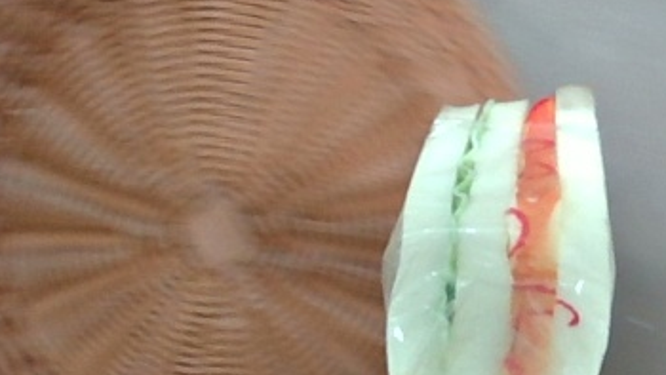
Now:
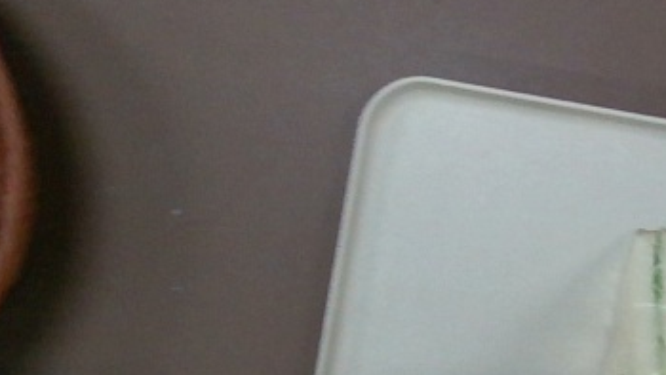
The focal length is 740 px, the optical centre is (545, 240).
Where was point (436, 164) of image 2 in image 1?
out of view
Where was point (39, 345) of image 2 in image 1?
out of view
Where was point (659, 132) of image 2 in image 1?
out of view
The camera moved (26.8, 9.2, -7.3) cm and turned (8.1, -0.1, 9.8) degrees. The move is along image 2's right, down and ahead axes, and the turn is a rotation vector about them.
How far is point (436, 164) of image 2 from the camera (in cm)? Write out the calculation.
Same point in image 1: out of view, so can't triangulate
Depth by eye ~ 40.6 cm
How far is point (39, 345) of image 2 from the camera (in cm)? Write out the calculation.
Same point in image 1: out of view, so can't triangulate
Depth by eye ~ 40.9 cm
